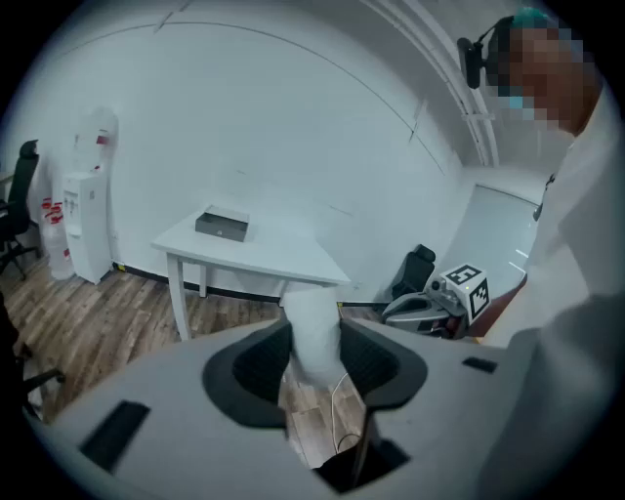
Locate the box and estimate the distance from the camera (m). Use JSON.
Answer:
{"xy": [222, 226], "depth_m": 0.563}

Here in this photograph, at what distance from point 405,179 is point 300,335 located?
5.181 feet

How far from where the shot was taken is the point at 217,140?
2.217ft

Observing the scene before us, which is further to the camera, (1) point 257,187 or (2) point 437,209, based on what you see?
(2) point 437,209

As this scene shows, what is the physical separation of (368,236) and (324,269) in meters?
0.798

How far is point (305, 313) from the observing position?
4.19 inches

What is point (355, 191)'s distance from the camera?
110.8cm

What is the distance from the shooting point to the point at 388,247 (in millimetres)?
1505

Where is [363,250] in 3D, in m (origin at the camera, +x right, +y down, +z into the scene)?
(0.491, 0.019, 1.406)

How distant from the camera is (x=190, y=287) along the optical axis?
102.2cm

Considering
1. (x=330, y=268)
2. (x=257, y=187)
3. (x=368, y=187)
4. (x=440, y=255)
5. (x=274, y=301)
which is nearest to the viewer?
(x=330, y=268)

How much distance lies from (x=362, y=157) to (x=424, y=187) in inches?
34.34

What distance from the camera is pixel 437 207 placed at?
1516 mm

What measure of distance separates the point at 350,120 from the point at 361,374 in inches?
50.46

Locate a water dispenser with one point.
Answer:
[91, 205]

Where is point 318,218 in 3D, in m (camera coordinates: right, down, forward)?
(0.038, -0.233, 1.113)

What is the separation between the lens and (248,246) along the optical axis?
2.038 feet

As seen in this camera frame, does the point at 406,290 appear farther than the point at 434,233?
No

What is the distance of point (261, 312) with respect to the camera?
4.042ft
